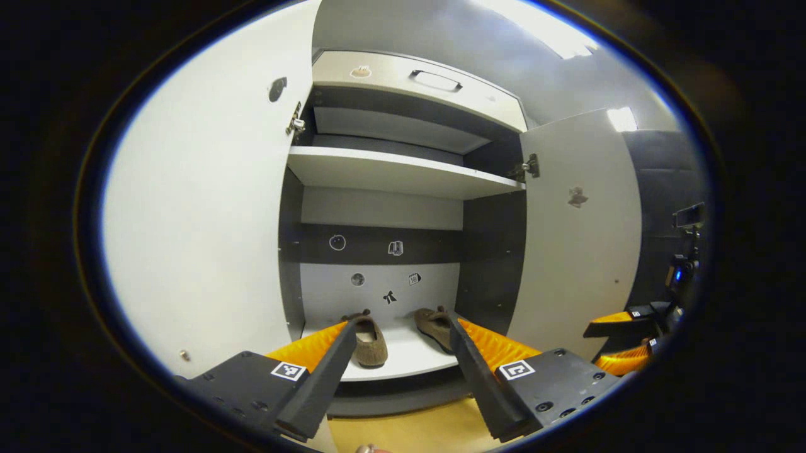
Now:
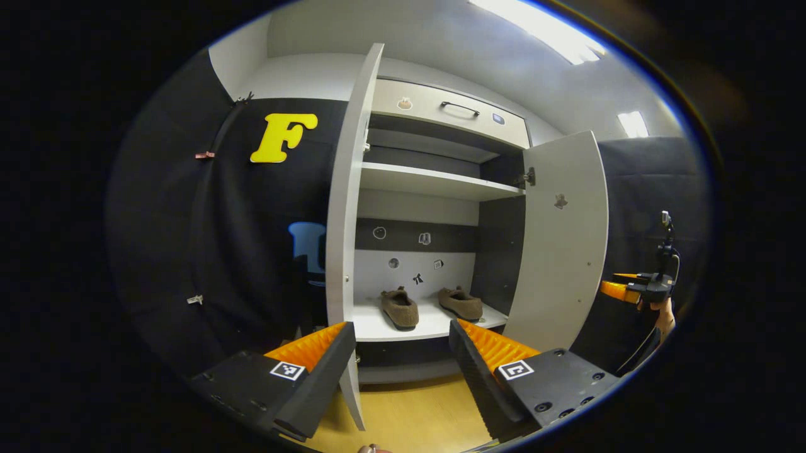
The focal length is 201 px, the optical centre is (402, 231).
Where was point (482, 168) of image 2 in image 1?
[465, 161]
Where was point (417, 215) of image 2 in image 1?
[385, 218]
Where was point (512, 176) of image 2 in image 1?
[507, 167]
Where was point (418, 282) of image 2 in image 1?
[390, 301]
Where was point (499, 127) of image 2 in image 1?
[488, 104]
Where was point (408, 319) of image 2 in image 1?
[373, 357]
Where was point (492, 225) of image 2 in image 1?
[481, 229]
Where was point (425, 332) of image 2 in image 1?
[395, 371]
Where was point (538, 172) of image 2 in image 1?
[542, 159]
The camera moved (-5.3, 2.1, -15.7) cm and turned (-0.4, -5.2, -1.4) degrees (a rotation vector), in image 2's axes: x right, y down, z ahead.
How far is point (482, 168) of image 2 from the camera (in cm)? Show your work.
Match in image 1: (465, 161)
Lens distortion: too large to triangulate
Depth by eye ≈ 78.3 cm
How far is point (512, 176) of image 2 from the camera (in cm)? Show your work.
Match in image 1: (507, 167)
Lens distortion: too large to triangulate
Depth by eye ≈ 58.9 cm
